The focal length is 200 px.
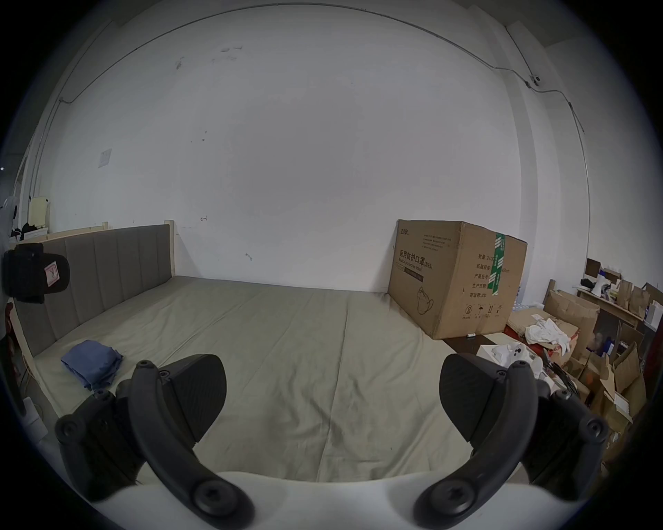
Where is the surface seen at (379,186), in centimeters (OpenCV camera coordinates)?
(30.5, -49.8, 114.7)

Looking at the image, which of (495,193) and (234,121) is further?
(495,193)

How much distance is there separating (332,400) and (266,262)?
943mm

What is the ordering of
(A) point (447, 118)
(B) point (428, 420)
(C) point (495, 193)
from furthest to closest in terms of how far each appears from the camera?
(C) point (495, 193)
(A) point (447, 118)
(B) point (428, 420)

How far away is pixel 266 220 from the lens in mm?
1125

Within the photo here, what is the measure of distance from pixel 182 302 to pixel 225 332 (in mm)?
355

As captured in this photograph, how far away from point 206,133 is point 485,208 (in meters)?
2.169

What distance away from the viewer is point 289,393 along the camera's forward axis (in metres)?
0.404

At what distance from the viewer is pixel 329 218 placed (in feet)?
3.818

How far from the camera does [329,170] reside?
109.8cm

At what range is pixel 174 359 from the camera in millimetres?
403

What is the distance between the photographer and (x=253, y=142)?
1006 millimetres

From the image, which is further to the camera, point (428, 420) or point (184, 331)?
point (184, 331)

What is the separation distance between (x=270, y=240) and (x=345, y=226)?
47.1 cm

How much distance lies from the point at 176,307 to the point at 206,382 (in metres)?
0.908

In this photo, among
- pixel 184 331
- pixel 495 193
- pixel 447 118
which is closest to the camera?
pixel 184 331

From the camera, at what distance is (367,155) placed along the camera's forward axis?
3.598 ft

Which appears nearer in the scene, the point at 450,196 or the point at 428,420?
the point at 428,420

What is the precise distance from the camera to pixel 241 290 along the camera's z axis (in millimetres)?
1022

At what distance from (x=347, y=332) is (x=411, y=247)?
0.594 meters

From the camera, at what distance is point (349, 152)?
3.551ft

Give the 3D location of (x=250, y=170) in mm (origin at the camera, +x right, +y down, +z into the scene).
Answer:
(-492, -581, 1046)

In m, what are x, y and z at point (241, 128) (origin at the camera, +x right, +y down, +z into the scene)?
(-0.578, -0.880, 0.971)
